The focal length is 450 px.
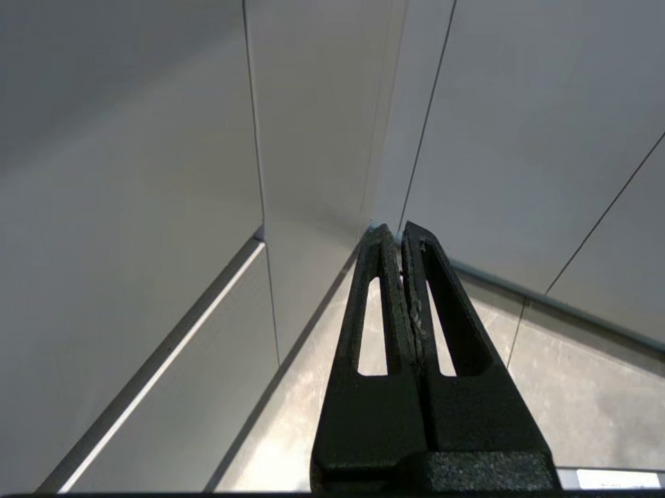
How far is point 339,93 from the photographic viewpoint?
0.50 metres

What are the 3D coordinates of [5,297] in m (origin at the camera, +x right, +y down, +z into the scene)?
(-0.156, 0.023, 0.223)

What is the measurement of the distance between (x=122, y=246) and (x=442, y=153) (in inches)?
23.16

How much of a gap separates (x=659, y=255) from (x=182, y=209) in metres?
0.74

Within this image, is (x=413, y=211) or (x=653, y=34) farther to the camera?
(x=413, y=211)

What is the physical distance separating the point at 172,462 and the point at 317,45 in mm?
446

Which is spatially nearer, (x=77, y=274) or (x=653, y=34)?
(x=77, y=274)

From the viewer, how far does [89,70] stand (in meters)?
0.21

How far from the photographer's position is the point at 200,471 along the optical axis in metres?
0.58

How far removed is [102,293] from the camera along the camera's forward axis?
0.28m

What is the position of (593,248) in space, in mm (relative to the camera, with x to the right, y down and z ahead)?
(450, -1, 745)

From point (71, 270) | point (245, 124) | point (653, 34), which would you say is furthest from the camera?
point (653, 34)

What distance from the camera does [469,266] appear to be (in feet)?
3.17

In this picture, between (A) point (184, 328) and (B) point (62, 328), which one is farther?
(A) point (184, 328)

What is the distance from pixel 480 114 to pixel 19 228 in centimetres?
62.0

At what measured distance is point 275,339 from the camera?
66.0cm

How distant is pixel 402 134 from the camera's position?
763 millimetres

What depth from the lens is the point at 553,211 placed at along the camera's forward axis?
73.0 cm

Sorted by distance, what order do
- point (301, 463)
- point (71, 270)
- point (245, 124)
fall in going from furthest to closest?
1. point (301, 463)
2. point (245, 124)
3. point (71, 270)

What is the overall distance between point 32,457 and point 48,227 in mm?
158

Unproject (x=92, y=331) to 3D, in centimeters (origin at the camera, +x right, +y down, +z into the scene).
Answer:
(-14.9, 5.2, 28.8)

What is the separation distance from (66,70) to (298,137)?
0.853ft

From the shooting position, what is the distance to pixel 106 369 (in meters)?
0.32
